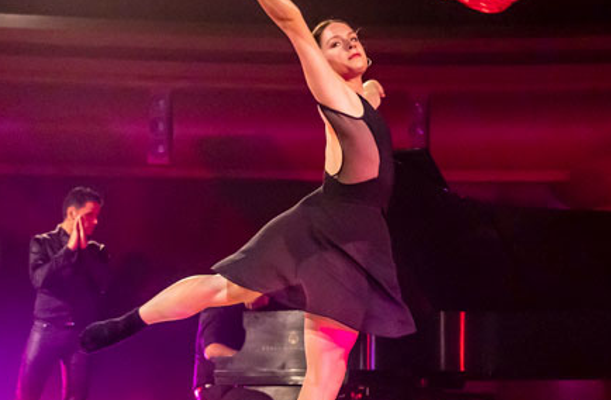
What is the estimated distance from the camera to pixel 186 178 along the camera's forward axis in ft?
31.5

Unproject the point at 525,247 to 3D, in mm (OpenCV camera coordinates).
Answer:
(1149, 246, 6642)

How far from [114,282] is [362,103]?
227 inches

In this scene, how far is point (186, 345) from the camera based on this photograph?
9.52 meters

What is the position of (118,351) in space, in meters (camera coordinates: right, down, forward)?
(-1.37, 1.12, 9.44)

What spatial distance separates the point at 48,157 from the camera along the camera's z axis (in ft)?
28.6

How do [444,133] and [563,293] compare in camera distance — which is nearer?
[563,293]

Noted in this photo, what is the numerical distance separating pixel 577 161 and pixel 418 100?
122 cm

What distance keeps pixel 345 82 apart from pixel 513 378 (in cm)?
292

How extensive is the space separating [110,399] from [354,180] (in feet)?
19.4

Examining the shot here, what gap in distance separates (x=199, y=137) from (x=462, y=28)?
6.58ft

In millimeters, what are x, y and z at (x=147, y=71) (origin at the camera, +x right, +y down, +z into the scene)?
(-1074, -873, 8708)

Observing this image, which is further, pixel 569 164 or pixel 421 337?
pixel 569 164

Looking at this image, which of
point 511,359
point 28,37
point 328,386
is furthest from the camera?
point 28,37

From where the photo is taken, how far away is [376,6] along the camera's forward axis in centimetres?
970

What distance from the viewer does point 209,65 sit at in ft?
28.8

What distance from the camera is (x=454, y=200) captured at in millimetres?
6481

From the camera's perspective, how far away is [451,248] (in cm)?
653

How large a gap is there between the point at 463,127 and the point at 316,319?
524cm

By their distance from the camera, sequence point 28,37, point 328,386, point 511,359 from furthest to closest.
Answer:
point 28,37, point 511,359, point 328,386

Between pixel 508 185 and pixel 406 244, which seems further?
pixel 508 185

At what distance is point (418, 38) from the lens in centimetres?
889

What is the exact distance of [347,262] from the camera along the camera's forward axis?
3.88 metres
